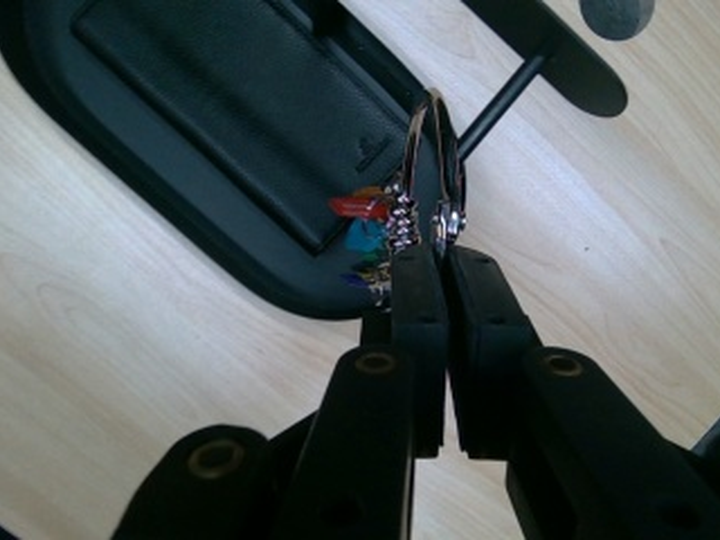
Input: Depth to pixel column 14, row 219, please. (in centimetres) Reply in plain English.
Output: 31.4 cm from the camera.
Input: How far apart are pixel column 208, row 109 and pixel column 208, row 167 in real space, point to point, in centimetres? Reply in plain English.
Output: Somewhere around 3.6 cm.
Input: Please compute the straight-line distance between pixel column 329, row 165 and pixel column 313, row 169. (in centimetres) Reply in plain English.
Output: 1.0 cm or so.
Input: Estimate depth: pixel column 208, row 167. (in centimetres) Reply in plain English.
Output: The camera is 30.7 cm from pixel column 208, row 167.
Input: Looking at this photo, is pixel column 480, row 300 or pixel column 329, row 165 farther from where the picture was taken? Reply in plain English.
Output: That's pixel column 329, row 165.
Input: How far are pixel column 480, row 300 and pixel column 253, row 415 from each other, in centimetres? Reply in plain English.
Output: Looks like 27.1 cm.
Input: At what distance from the camera does pixel column 313, row 169 appear, in centimetres? Reply in plain English.
Output: About 30.9 cm.
